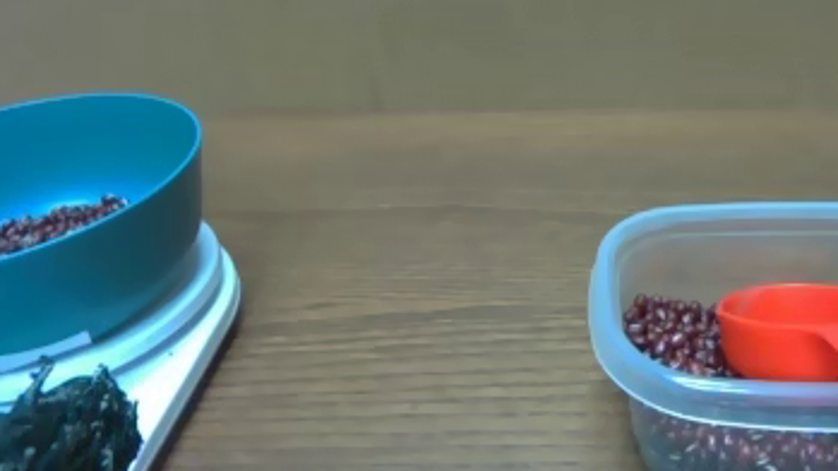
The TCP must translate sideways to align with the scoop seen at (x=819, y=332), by 0.11 m to the right.
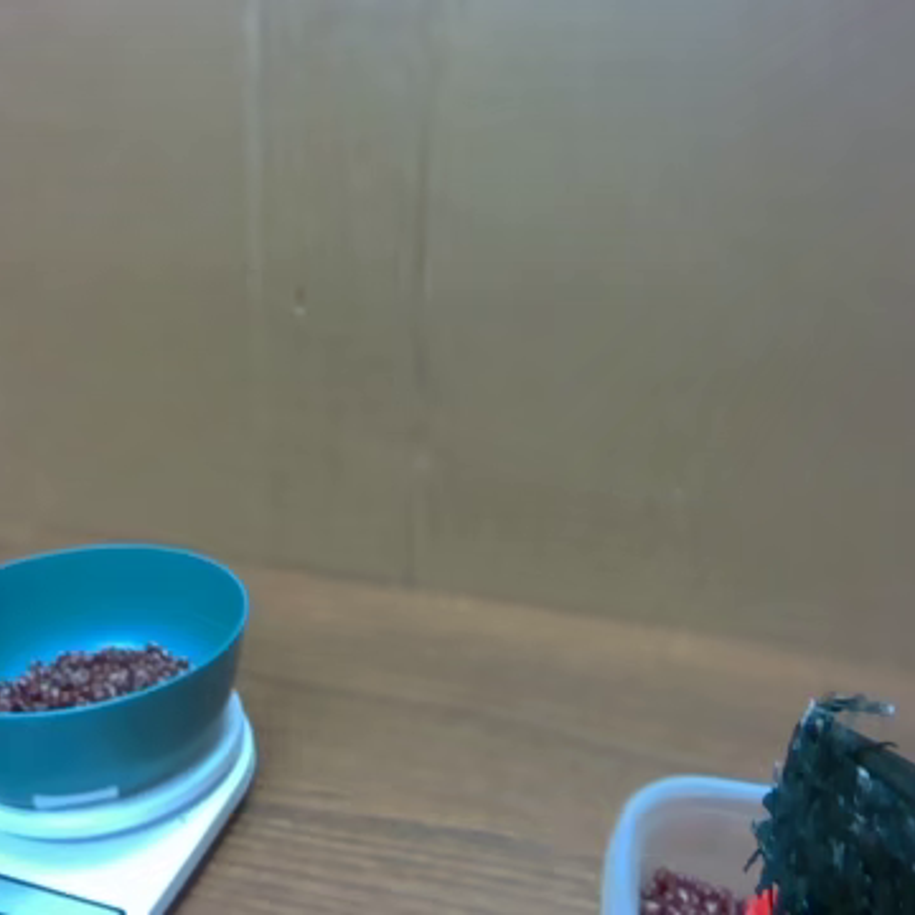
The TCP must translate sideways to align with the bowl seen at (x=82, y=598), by 0.18 m to the left.
